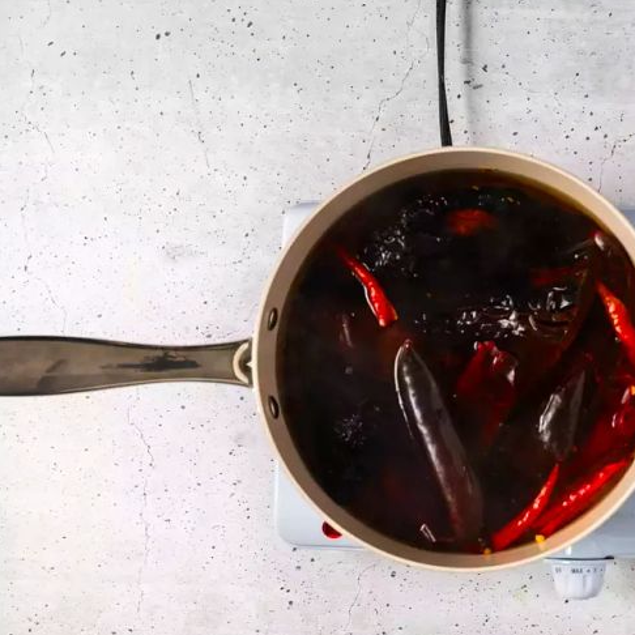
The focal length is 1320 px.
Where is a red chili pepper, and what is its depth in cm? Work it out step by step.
Location: (486, 390)
Edge pixels: (480, 443), (491, 341)
Apparent size = sqrt((491 - 480)^2 + (443 - 341)^2) = 103 px
Real size ≈ 4.8 cm
Depth = focal length * real size / apparent size = 1320 * 4.8 / 103 = 61.5 cm
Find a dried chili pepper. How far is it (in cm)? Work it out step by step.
Location: (439, 442)
Edge pixels: (403, 345), (476, 536)
Apparent size = sqrt((476 - 403)^2 + (536 - 345)^2) = 204 px
Real size ≈ 9.5 cm
Depth = focal length * real size / apparent size = 1320 * 9.5 / 204 = 61.5 cm
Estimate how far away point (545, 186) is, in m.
0.607
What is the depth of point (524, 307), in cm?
61.9
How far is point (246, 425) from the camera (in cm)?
75.7
